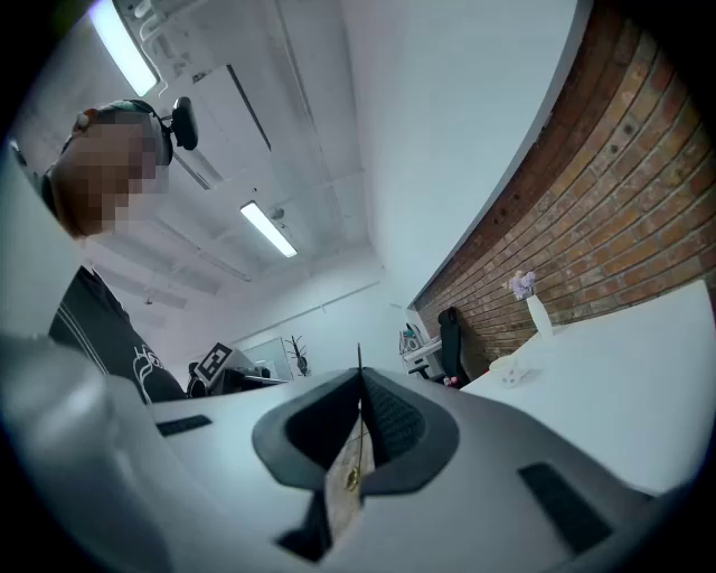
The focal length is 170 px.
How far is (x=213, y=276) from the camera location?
331.2 centimetres

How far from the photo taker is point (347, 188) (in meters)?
2.325

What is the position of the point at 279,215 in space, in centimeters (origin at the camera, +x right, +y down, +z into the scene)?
(-103.6, -91.1, 195.5)

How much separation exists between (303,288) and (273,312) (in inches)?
33.71

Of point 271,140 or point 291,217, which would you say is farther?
point 291,217

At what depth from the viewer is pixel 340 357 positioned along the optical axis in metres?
2.933

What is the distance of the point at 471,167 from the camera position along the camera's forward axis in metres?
0.609

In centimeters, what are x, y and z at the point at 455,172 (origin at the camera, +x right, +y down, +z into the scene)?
(50.2, -59.6, 71.9)

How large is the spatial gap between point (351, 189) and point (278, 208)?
1.136 metres

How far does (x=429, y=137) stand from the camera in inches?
29.11

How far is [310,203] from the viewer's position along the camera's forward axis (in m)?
2.353

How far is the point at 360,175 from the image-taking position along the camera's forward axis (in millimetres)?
2159

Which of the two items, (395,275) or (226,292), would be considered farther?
(226,292)

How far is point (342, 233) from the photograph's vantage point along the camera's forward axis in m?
3.267

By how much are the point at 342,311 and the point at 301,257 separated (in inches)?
58.02

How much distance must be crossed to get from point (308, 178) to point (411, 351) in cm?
282.9

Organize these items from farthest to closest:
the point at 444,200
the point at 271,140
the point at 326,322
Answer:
the point at 326,322 > the point at 271,140 > the point at 444,200

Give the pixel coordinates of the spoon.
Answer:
[359,438]
